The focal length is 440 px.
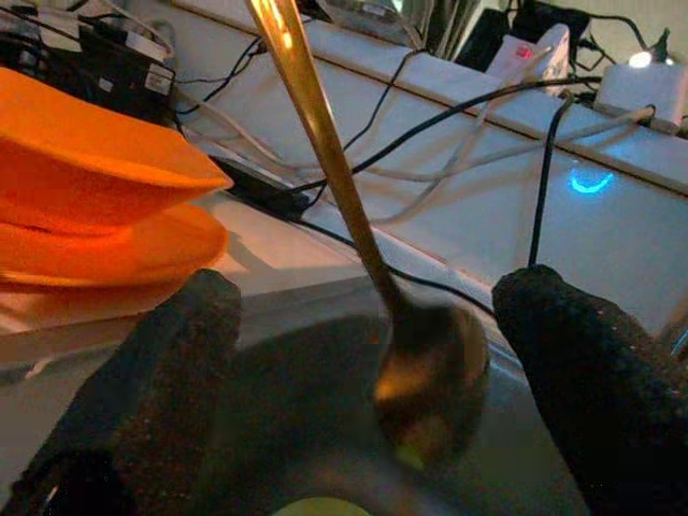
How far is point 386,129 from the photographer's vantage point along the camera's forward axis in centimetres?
49.6

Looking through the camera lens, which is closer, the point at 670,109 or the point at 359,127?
the point at 670,109

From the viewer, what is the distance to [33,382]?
14.7cm

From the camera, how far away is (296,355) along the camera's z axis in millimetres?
290

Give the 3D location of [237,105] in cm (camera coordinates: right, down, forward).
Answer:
(-14.6, -21.1, 60.0)

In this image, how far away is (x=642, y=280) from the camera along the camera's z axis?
1.307 ft

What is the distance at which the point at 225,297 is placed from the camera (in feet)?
0.30

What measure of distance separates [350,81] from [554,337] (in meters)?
0.49

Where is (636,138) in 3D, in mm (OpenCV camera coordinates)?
(269, -107, 382)

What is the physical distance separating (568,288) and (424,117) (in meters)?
0.42

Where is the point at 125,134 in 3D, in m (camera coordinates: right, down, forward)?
(-0.162, -0.091, 0.321)

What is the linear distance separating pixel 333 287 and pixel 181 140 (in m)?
0.17

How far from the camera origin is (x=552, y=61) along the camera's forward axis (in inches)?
17.06

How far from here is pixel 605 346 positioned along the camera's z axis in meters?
0.07

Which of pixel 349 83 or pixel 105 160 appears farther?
pixel 349 83

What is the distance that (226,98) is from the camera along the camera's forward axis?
609 mm

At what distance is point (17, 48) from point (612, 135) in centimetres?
59.2

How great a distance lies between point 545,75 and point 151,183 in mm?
406

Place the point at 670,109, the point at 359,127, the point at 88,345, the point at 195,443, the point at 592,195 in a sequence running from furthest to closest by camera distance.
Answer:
1. the point at 359,127
2. the point at 592,195
3. the point at 670,109
4. the point at 88,345
5. the point at 195,443

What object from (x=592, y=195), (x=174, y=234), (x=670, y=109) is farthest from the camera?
(x=592, y=195)

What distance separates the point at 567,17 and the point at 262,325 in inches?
18.33

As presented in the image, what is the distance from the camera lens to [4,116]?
0.28 m
